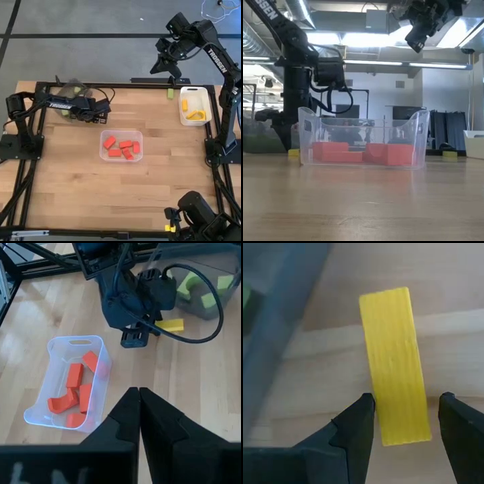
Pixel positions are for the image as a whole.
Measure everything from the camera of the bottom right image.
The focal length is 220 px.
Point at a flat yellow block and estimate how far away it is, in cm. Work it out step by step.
Location: (394, 365)
Opposite edges: (382, 291), (407, 443)
Span in the image = √((407 - 382)² + (443 - 291)²) = 154 px
True span ≈ 7.2 cm
Distance = focal length · true span / span in the image = 220 · 7.2 / 154 = 10.3 cm
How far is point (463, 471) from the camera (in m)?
0.072
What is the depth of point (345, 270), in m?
0.116
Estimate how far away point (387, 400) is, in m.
0.104
